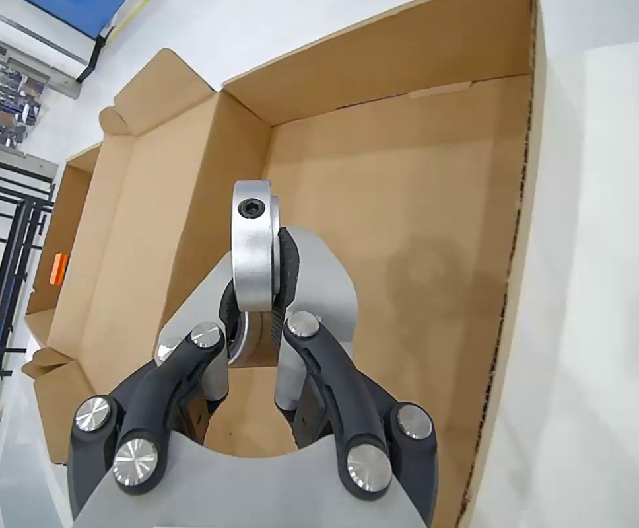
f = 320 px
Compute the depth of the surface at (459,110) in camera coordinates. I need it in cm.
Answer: approximately 20.3 centimeters
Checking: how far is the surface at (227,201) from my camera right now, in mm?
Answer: approximately 270 millimeters
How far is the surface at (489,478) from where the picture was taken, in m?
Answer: approximately 0.163 meters
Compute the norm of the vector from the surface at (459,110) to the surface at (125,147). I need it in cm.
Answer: approximately 39.4 centimeters
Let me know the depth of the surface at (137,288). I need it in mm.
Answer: approximately 278 millimeters
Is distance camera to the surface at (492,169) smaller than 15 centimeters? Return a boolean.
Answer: false
